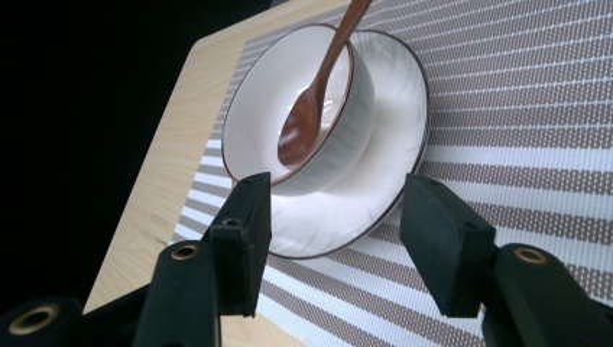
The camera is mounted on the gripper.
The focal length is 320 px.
Operator: i need the depth for the spot at 479,156
Reply in plain English.
Robot: 18.3 cm or so.
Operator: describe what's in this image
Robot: A white bowl with a brown spoon in it sits on a white plate over a striped placemat, with dark gripper fingers in the foreground.
Operator: distance from camera to the plate @ 404,145? Reply in plain English.
Robot: The camera is 20.8 cm from the plate @ 404,145.
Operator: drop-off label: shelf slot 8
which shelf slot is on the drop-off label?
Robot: Slot 8
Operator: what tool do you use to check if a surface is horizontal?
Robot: A spirit level
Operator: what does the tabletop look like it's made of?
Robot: It looks like light-colored wood.
Operator: Is it the white bowl @ 357,93 or the spot at 446,210 that's closer to the camera? Reply in plain English.
Robot: The spot at 446,210 is closest.
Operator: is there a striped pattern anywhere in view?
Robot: Yes, there is.
